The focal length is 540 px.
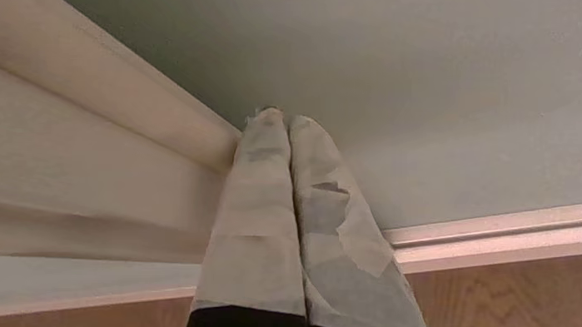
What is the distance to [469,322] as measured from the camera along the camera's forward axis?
744 mm

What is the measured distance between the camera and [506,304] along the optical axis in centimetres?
74.0

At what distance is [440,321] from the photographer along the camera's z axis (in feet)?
2.458

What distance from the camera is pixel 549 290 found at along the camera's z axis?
2.412 ft
